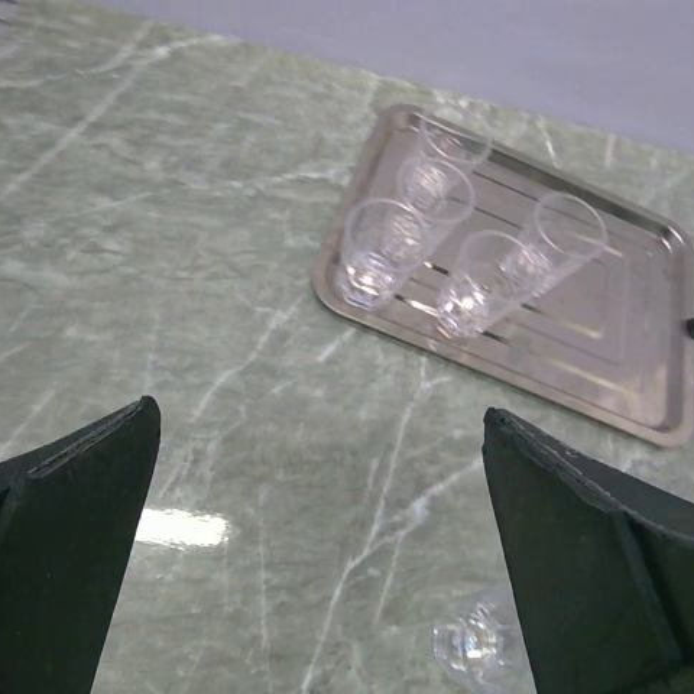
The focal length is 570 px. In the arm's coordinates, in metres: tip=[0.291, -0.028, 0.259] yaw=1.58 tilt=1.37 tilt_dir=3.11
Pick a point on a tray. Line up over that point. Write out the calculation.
Tray: at (599, 346)
Spot straight below the gripper: (240, 552)
Gap right in the image ≈ 0.297 m
Gap up in the image ≈ 0.187 m
Image right, in the arm's axes = (cos(yaw), sin(yaw)) = (cos(1.58), sin(1.58)) = (-0.009, 1.000)
Image up, in the arm's axes = (-sin(yaw), cos(yaw)) = (-1.000, -0.009)
Move = gap right × image right + gap up × image up = 0.297 × (-0.009, 1.000) + 0.187 × (-1.000, -0.009) = (-0.190, 0.295) m
New position = tip + move = (0.291, -0.028) + (-0.190, 0.295) = (0.101, 0.267) m
Distance to move = √((-0.190)² + 0.295²) = 0.351 m
Already lined up (within 0.02 m)? 0.351 ≥ 0.02, so no
